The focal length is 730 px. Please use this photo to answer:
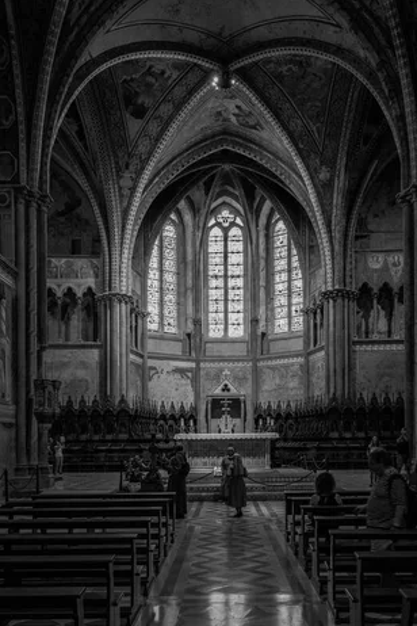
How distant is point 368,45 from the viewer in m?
20.2

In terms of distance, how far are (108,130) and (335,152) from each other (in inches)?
350

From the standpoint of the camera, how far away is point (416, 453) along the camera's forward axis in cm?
1800

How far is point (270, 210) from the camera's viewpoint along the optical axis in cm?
3899

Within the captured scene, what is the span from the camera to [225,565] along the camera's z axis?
9.36 metres

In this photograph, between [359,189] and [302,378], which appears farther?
[302,378]

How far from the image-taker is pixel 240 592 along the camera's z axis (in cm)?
783

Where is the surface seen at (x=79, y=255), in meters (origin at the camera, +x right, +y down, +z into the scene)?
(-5.63, -2.50, 32.24)

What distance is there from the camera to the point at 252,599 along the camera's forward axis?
749cm

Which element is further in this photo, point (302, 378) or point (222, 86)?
point (302, 378)

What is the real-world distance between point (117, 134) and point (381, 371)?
1453 centimetres

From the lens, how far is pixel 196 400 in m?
38.5

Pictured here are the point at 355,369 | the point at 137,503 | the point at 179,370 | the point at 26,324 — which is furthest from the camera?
the point at 179,370

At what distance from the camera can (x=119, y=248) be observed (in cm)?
3150

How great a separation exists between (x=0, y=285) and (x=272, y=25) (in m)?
12.6

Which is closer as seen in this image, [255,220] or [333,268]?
[333,268]

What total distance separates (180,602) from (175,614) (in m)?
0.52

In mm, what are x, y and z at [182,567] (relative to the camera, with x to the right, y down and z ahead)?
(-344, 3298, 9386)

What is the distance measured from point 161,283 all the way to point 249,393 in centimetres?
738

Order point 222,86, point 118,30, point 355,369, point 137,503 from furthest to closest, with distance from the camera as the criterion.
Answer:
point 355,369 > point 222,86 > point 118,30 > point 137,503

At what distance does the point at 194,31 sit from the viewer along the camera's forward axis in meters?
24.2

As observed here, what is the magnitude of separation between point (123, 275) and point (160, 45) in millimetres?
10654

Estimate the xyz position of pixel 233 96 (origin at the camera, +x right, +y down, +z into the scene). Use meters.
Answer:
(1.00, -8.56, 29.58)
